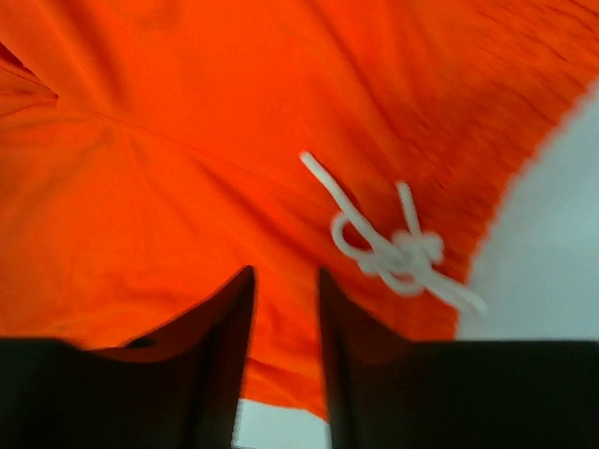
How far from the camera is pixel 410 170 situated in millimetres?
193

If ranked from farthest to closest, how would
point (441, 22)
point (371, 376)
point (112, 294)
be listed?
point (112, 294)
point (441, 22)
point (371, 376)

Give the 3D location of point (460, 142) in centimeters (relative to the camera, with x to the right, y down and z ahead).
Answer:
(7.6, -3.8, 17.6)

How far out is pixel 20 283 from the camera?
1.123 ft

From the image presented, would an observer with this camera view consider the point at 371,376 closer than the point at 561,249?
Yes

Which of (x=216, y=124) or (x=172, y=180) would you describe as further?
(x=172, y=180)

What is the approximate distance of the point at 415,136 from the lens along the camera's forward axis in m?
0.188

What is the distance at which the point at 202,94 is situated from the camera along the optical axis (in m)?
0.213

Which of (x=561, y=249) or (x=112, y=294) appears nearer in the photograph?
(x=561, y=249)

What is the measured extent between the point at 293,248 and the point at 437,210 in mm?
90

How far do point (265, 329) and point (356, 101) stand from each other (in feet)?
0.579

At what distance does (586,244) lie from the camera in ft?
0.652

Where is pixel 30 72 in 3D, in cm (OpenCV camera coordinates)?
(-16.0, -9.0, 22.2)

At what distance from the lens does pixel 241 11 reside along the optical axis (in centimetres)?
18.9

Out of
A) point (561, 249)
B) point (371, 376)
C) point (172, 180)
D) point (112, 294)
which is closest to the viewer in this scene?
point (371, 376)

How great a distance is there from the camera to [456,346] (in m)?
0.033

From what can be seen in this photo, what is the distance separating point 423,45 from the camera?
17.1 cm

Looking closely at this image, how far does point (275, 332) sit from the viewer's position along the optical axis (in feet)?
0.900

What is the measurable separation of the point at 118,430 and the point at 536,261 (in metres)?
0.228

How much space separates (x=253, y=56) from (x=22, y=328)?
1.211 feet

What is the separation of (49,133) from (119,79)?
72mm

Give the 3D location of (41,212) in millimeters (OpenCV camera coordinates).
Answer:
(-201, -9, 291)

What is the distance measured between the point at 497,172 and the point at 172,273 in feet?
0.746
